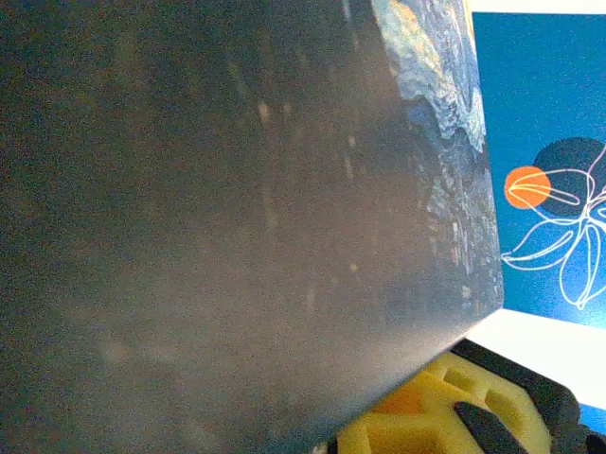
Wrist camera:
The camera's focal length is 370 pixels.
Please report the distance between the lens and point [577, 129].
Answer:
50.2 centimeters
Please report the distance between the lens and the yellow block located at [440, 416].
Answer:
5.9 centimeters
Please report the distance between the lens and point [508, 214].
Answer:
54.7 centimeters
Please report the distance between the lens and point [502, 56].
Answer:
51.0 centimeters
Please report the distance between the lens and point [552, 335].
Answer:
56.1 centimeters
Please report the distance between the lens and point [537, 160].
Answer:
52.2 centimeters
